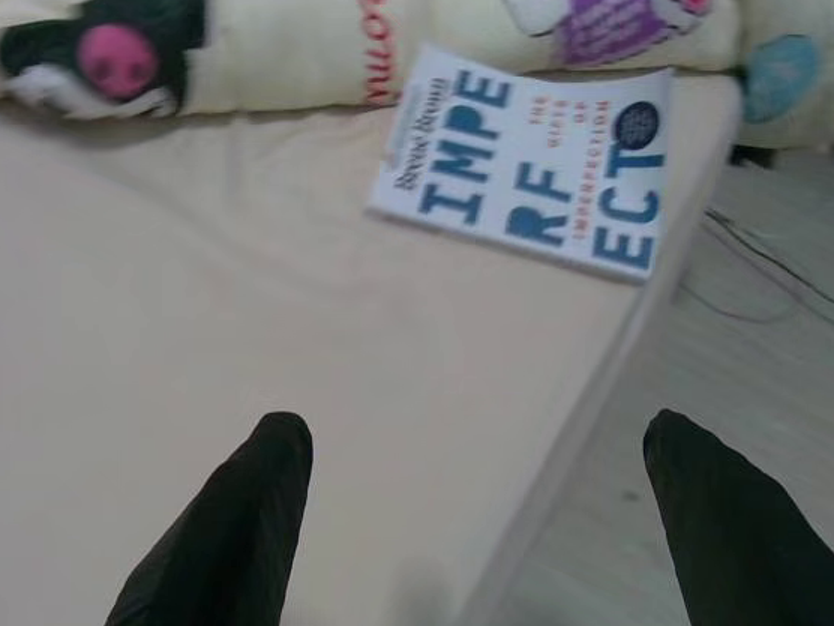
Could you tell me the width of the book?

I'd put it at 190 mm.

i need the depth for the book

Depth: 421 mm.

